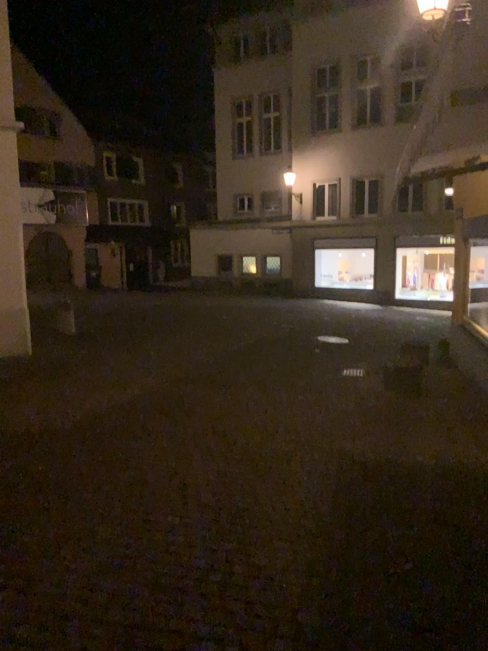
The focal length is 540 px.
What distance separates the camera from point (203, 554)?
296 centimetres

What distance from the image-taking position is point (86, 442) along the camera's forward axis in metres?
4.64

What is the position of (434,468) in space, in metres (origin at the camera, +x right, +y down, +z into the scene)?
(1.54, 1.20, 4.36)

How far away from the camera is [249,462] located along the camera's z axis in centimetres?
437

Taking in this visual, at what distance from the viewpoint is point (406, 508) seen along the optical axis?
368 cm

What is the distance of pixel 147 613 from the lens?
7.97 feet

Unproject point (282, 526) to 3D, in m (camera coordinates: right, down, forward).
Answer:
(0.24, 1.29, 3.36)

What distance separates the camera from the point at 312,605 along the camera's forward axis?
8.44 feet

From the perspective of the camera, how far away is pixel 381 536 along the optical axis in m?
3.29

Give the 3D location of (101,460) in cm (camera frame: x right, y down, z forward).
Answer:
(-111, 112, 426)

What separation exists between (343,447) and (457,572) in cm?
193

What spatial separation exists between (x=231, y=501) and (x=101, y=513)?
0.86 metres

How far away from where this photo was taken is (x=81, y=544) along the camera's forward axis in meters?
2.97

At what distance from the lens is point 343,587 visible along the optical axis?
2730mm
